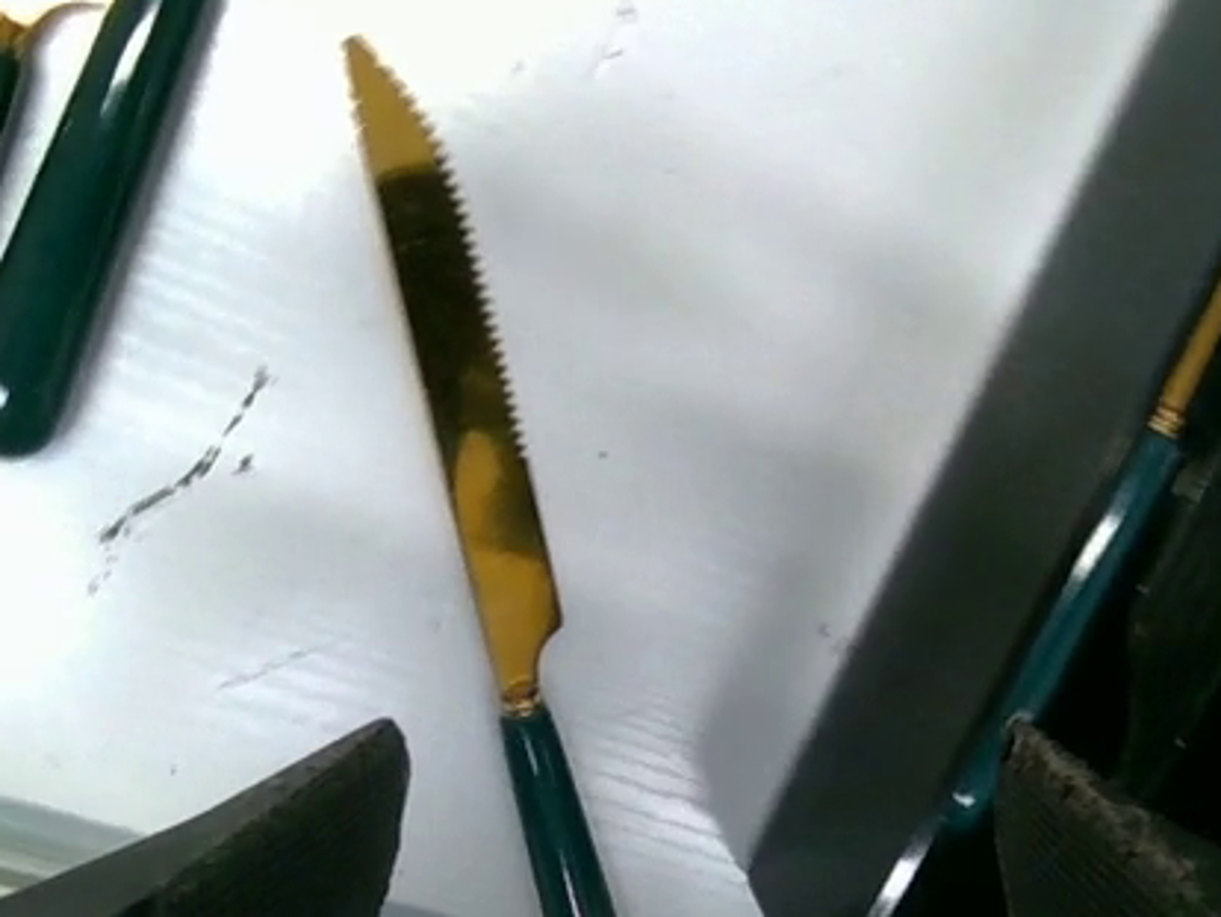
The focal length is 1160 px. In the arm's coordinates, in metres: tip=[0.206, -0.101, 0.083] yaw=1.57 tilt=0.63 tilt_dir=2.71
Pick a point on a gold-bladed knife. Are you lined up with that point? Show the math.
Gold-bladed knife: pixel (435, 266)
Going straight down, the gripper lands at: (592, 574)
Gap right in the picture ≈ -0.025 m
Gap up in the picture ≈ 0.056 m
Picture right, in the arm's axes = (cos(yaw), sin(yaw)) = (cos(1.57), sin(1.57)) = (0.001, 1.000)
Picture up, in the arm's axes = (-sin(yaw), cos(yaw)) = (-1.000, 0.001)
Move = gap right × picture right + gap up × picture up = -0.025 × (0.001, 1.000) + 0.056 × (-1.000, 0.001) = (-0.056, -0.025) m
Target = tip + move = (0.206, -0.101) + (-0.056, -0.025) = (0.150, -0.126) m
Distance to move = √((-0.056)² + (-0.025)²) = 0.061 m
Lined up (within 0.02 m)? 0.061 ≥ 0.02, so no
